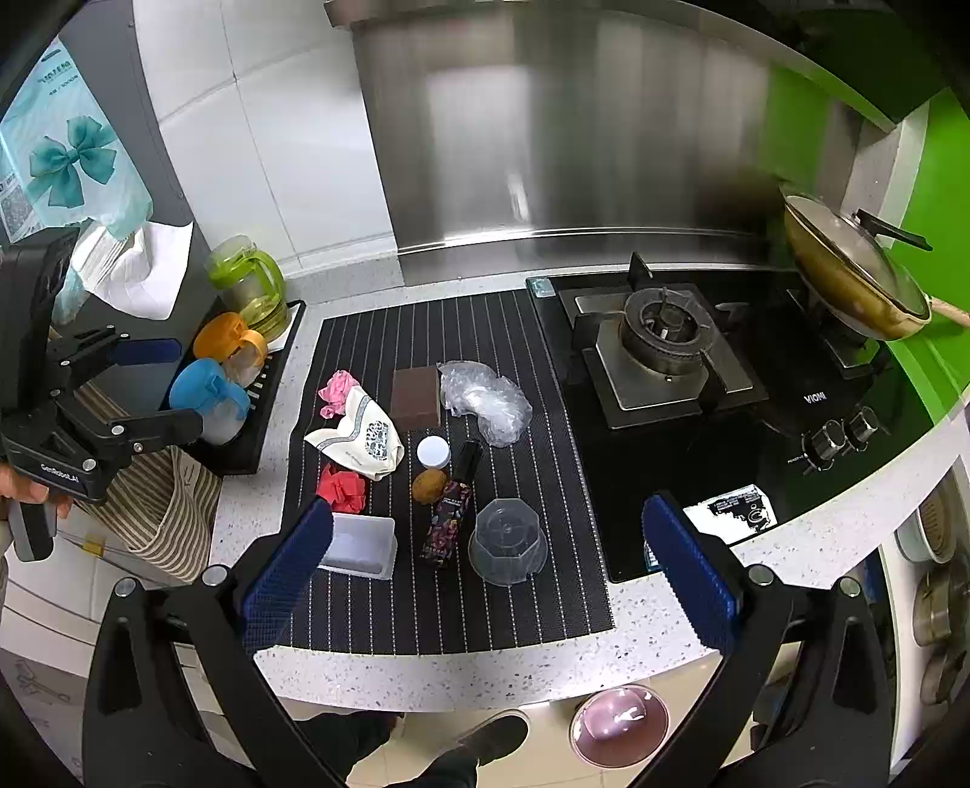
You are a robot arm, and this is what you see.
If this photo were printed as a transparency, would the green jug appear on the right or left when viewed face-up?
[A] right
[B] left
[B]
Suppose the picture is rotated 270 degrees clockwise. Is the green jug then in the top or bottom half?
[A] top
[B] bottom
[B]
